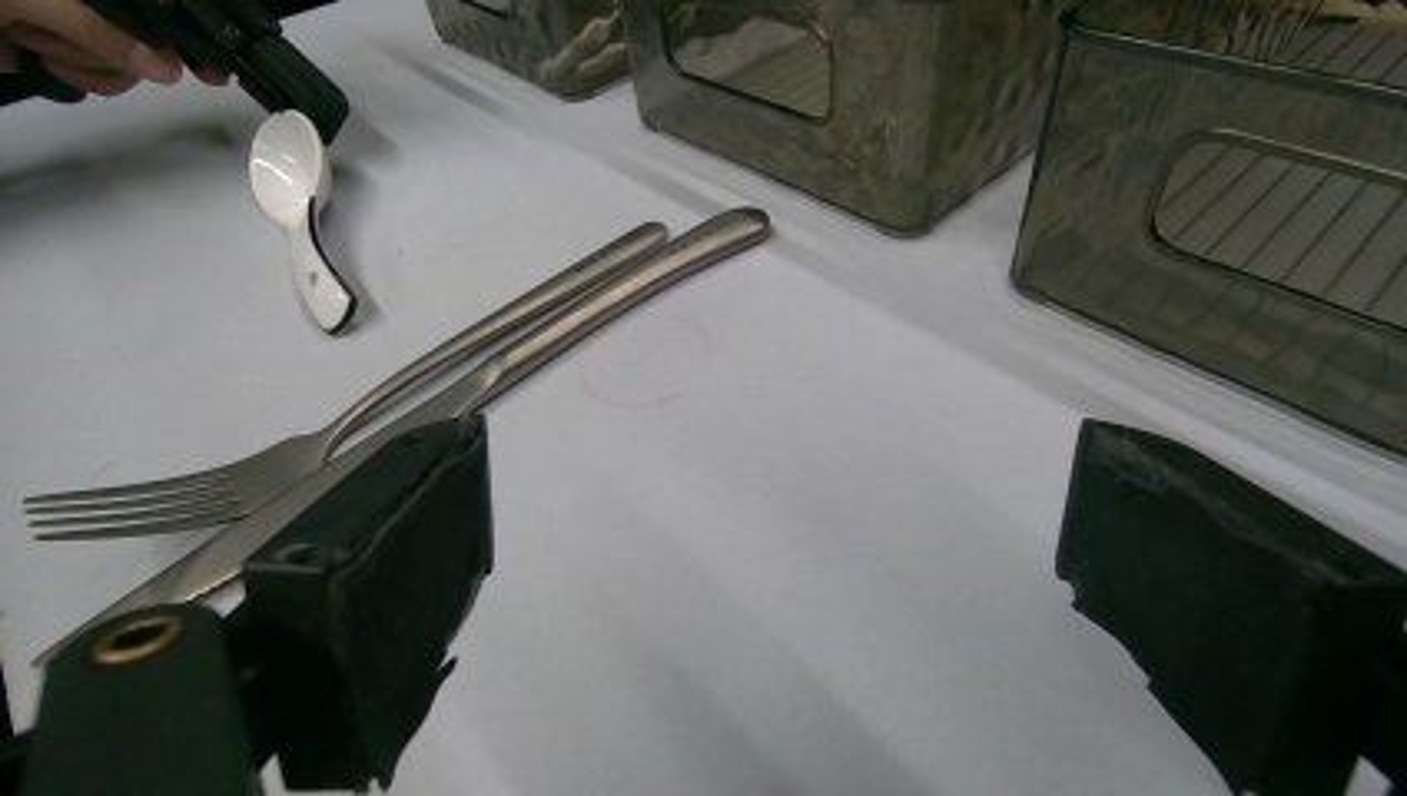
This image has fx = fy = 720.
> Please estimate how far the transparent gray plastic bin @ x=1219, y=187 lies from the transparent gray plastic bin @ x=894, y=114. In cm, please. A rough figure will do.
12
